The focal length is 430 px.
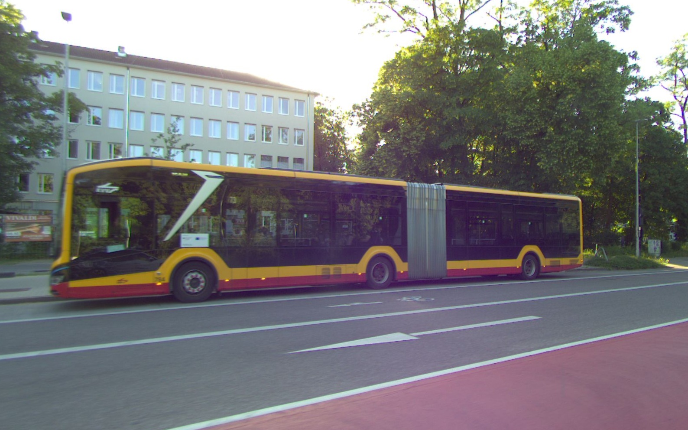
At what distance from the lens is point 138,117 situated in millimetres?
44293

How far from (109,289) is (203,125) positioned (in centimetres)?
3893

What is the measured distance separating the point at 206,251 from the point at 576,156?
1861cm

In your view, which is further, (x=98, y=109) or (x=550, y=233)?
(x=98, y=109)

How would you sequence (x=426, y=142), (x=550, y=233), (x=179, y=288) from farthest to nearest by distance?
(x=426, y=142)
(x=550, y=233)
(x=179, y=288)

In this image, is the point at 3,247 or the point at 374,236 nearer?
the point at 374,236

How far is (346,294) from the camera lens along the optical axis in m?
10.5

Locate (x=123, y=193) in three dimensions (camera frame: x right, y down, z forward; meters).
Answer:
(-4.76, -0.44, 9.57)

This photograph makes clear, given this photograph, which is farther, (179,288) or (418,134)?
(418,134)

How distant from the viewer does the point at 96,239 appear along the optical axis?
9.41 meters

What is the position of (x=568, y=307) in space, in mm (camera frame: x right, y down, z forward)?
(4457, 1760, 8155)

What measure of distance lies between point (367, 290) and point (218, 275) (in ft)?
12.4

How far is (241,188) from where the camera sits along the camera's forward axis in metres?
10.8

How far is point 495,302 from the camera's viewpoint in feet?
29.4

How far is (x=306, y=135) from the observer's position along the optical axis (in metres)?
49.4

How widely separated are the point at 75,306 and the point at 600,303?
436 inches

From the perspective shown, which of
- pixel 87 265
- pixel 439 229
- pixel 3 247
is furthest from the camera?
pixel 3 247

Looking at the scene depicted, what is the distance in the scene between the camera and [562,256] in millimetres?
16564

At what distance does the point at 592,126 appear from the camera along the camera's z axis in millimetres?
20686

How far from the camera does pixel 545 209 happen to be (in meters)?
16.4

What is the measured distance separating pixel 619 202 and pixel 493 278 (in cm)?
2782

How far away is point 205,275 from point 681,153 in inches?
1604

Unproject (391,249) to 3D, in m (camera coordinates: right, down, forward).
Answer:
(1.45, 0.99, 12.83)
